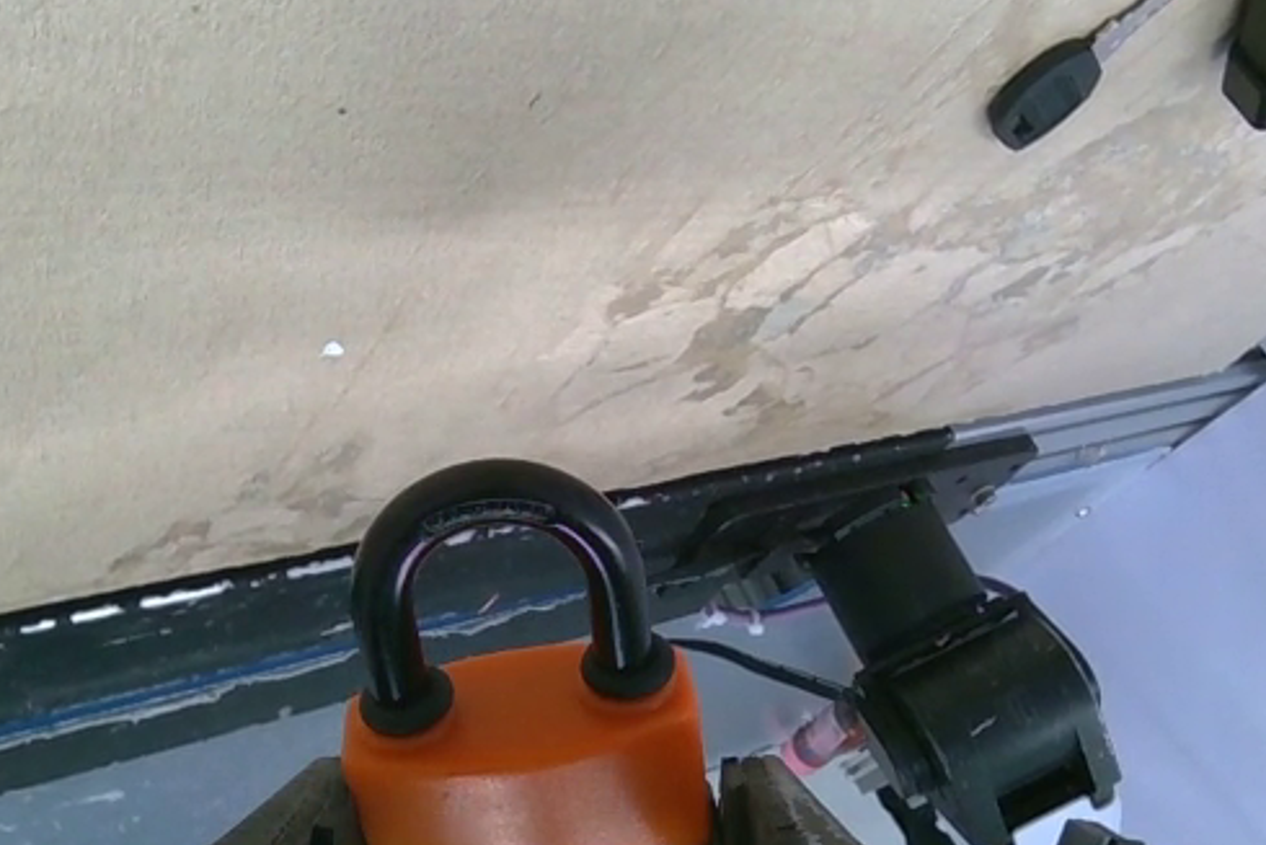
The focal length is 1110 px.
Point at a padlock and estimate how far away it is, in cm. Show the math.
Pixel: (520, 750)
Endpoints: (342, 753), (694, 697)
Apparent size = √((694 − 342)² + (753 − 697)²) = 356 px
Actual size ≈ 4.0 cm
Distance from the camera = focal length × actual size ÷ apparent size = 1110 × 4.0 ÷ 356 = 12.5 cm
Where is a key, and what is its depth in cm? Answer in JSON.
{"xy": [1045, 91], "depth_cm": 26.9}
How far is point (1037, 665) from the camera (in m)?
0.44
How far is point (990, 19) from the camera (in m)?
0.24
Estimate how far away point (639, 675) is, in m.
0.13
